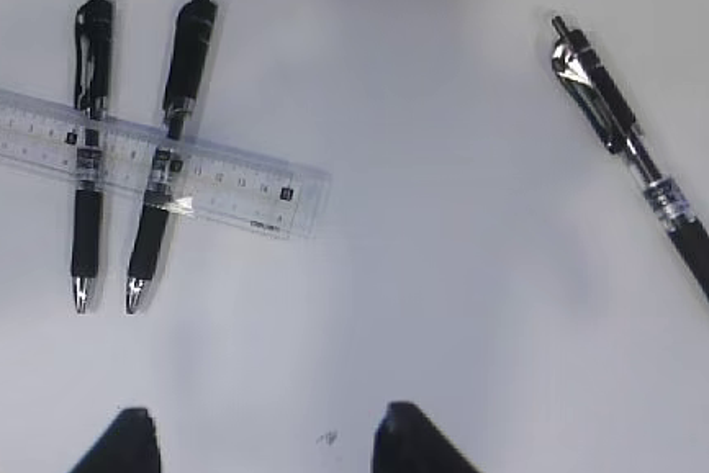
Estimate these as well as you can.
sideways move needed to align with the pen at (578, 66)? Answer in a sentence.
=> I need to move sideways to line up with the pen at (578, 66), and the move is 127 mm right.
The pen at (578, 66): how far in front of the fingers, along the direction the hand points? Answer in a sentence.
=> The pen at (578, 66) lies ahead of the gripper tips, along the gripper axis, by 210 mm.
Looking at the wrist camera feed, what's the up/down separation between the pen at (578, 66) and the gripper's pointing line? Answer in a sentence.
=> Looking through the wrist camera, the vertical separation between the gripper's forward line and the pen at (578, 66) is 13 mm up.
